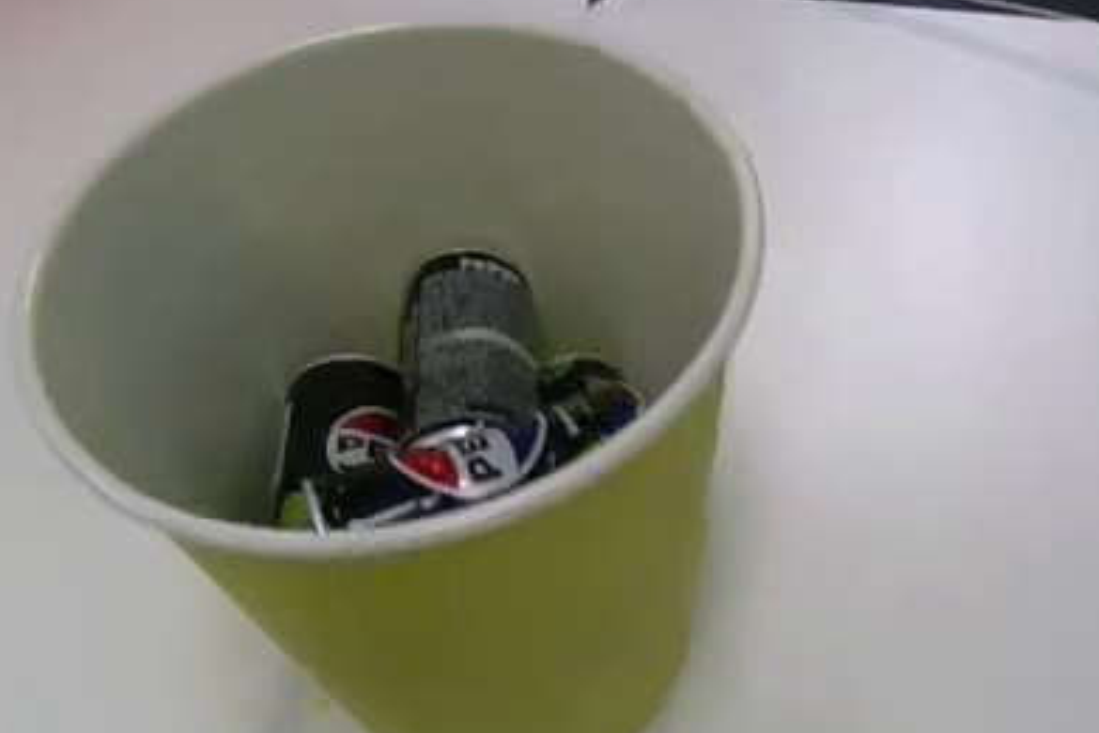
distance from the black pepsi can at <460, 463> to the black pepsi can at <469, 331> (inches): 2.6
